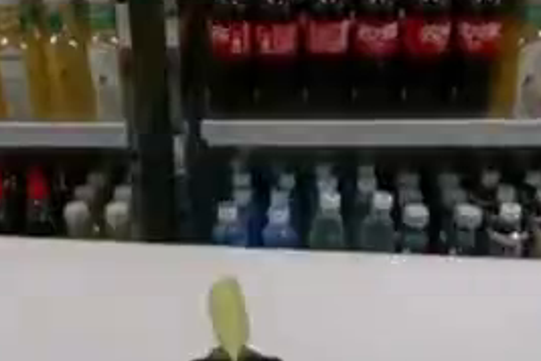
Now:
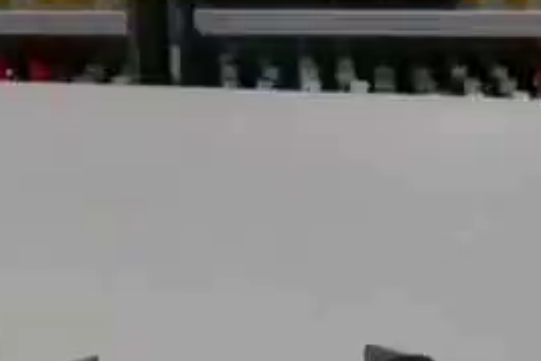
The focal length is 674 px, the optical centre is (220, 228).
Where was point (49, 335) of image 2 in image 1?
out of view
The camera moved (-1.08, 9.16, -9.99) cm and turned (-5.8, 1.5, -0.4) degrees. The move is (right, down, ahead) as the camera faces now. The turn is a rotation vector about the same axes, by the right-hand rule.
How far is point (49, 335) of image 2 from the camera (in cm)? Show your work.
In image 1: out of view, so can't triangulate
Depth by eye ≈ 34.9 cm
